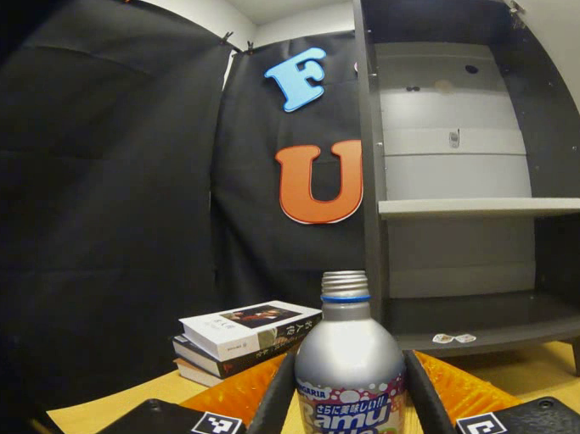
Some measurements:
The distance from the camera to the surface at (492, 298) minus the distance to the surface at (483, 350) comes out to 6.7 inches.
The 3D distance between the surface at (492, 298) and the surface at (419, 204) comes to 13.3 inches.
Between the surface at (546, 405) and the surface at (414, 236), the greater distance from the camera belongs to the surface at (414, 236).
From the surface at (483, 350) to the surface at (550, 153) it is 17.1 inches.
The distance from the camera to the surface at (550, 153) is 12.7 inches.
